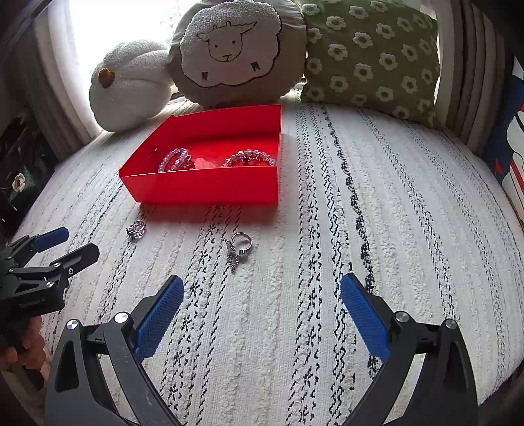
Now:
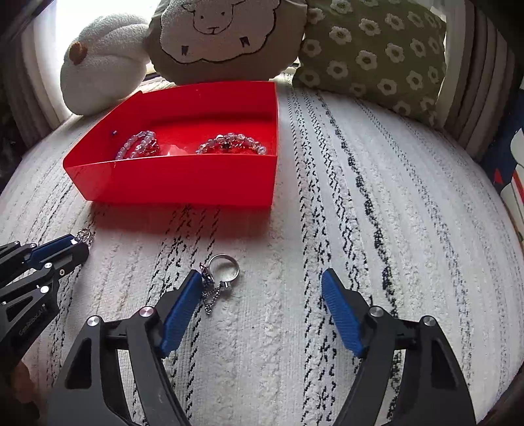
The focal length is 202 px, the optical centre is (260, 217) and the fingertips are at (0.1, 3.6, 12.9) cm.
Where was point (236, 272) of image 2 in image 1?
[252, 244]
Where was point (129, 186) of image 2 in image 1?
[174, 190]
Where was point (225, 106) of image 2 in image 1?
[242, 126]
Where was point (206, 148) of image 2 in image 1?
[231, 162]
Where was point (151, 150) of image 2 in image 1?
[187, 164]
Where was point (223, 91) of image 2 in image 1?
[240, 115]
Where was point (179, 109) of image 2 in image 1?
[206, 130]
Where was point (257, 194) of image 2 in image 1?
[268, 194]
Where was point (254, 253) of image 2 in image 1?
[265, 232]
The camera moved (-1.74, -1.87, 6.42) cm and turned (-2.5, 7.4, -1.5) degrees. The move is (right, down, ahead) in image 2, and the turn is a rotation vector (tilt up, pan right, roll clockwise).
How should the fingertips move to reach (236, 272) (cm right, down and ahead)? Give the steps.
In image 1: (252, 244)
Lens distortion: small
Without the rotation = (252, 244) rotated by (2.5, -7.4, 1.5) degrees = (225, 235)
Shift in y = 235 - 272 = -37 px
Pixels from centre = 235 - 217 = 18 px
Depth = (focal length * move down - pixels from centre * move ahead) / shift = (202 * (-1.87) - 18 * 6.42) / (-37) = (-377.74 - 115.56) / (-37) = -493.3 / (-37) = 13.3 cm
Right of the camera ≈ -1.7 cm
Down from the camera ≈ 3.8 cm
From the fingertips = (right, down, depth) - fingertips = (-1.7, 3.8, 13.3) - (0.1, 3.6, 12.9) = (-1.8, 0.2, 0.4) cm
If I closed now, would that point be between the fingertips? yes
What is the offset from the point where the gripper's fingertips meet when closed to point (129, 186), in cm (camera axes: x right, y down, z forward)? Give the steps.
In image 1: (174, 190)
Lens distortion: too large to triangulate
Estimated depth ≈ 14.1 cm
Right of the camera ≈ -11.0 cm
Down from the camera ≈ -2.6 cm
From the fingertips = (right, down, depth) - fingertips = (-11.0, -2.6, 14.1) - (0.1, 3.6, 12.9) = (-11.1, -6.2, 1.2) cm
If I closed now, would that point be between the fingertips? no
